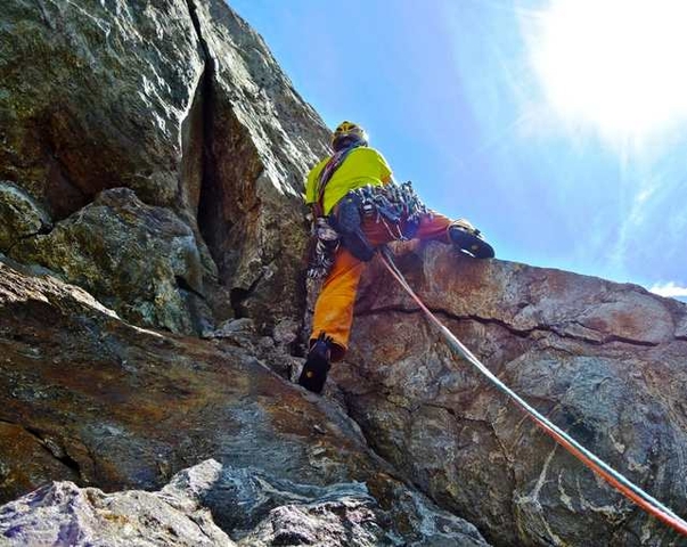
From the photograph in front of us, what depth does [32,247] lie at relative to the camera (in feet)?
15.7

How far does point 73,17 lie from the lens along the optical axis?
584 cm

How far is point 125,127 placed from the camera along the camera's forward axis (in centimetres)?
592

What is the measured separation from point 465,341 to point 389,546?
9.49ft

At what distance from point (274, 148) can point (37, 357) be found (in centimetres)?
487

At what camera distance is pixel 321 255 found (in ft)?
19.8

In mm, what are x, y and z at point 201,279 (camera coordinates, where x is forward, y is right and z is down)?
(5941, -1517, 67)

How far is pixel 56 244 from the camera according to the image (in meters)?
4.91

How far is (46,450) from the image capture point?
9.64 ft

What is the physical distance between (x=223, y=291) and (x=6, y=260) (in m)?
2.39

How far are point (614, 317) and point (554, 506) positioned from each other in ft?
6.26

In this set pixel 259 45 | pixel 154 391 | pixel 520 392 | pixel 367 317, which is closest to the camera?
pixel 154 391

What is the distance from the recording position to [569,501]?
12.7 ft

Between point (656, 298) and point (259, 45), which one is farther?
point (259, 45)

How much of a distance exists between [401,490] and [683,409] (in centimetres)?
239

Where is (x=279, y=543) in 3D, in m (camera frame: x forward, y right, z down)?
(2.37, -0.27, 1.15)

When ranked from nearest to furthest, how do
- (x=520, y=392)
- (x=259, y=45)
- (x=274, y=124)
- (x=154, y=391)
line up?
(x=154, y=391), (x=520, y=392), (x=274, y=124), (x=259, y=45)

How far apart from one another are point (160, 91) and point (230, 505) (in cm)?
511

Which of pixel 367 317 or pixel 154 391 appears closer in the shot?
pixel 154 391

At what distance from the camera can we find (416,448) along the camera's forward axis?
4645 millimetres

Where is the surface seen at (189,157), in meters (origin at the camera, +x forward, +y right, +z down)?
(7.14, -1.97, -1.48)

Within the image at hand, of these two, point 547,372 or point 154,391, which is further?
point 547,372

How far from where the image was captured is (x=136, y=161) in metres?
5.98
